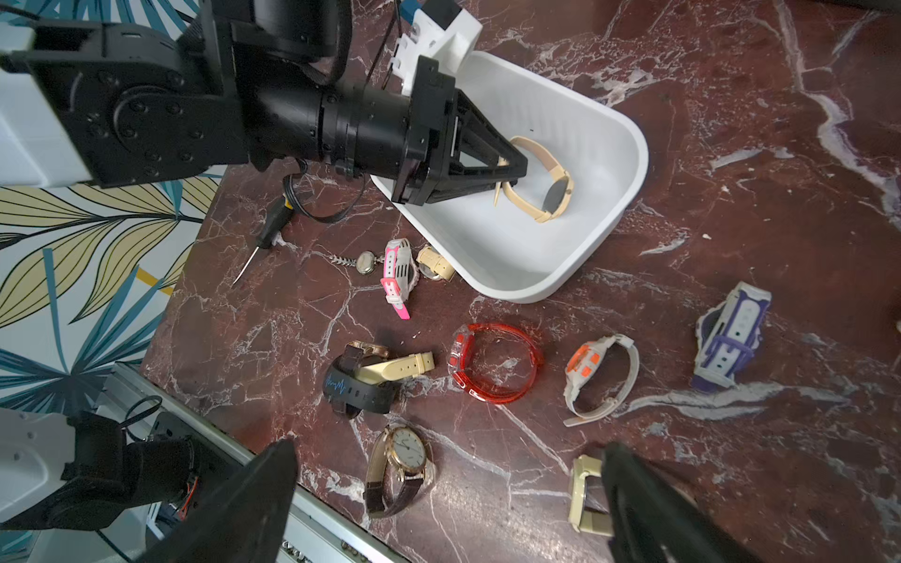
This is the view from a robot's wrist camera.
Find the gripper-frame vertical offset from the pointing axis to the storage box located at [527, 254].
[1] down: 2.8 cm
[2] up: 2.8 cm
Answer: 1
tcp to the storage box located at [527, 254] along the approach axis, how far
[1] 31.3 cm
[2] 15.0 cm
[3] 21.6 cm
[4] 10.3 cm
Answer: 3
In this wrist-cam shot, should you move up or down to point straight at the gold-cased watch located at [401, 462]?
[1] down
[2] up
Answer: 1
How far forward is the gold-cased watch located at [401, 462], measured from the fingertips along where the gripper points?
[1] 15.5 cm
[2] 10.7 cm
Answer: 2
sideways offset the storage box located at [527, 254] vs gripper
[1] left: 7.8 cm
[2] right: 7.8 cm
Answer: 2
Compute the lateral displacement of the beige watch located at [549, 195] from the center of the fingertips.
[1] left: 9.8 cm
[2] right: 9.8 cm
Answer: 2
